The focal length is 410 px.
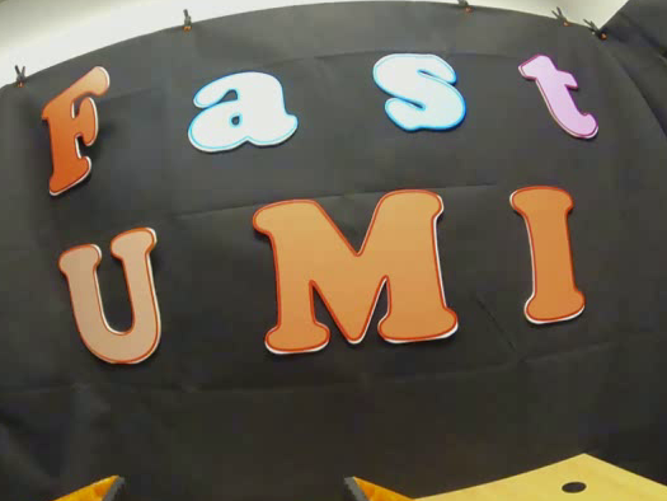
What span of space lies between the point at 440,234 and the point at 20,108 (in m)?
1.298

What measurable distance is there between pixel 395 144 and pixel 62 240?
0.878 meters

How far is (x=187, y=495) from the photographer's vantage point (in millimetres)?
740

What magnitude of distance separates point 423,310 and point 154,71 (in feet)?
3.248

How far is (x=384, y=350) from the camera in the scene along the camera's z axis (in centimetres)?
80.6

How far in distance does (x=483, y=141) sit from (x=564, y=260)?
0.338 m

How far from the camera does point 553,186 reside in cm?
83.1

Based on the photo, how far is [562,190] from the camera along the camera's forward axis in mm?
824

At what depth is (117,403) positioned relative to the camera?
0.800m

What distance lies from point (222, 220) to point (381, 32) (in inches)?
28.98

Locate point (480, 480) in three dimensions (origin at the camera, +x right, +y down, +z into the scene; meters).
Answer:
(0.374, 0.553, 0.745)

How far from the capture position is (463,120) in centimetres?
89.1

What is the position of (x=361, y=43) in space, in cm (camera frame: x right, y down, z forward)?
(11.1, -62.6, 96.5)

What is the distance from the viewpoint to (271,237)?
33.59 inches

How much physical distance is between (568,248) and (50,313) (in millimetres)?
1253

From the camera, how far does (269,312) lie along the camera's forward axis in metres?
0.817

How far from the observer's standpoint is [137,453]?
2.524 ft

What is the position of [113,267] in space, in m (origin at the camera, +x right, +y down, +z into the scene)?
(-0.513, 0.035, 0.855)
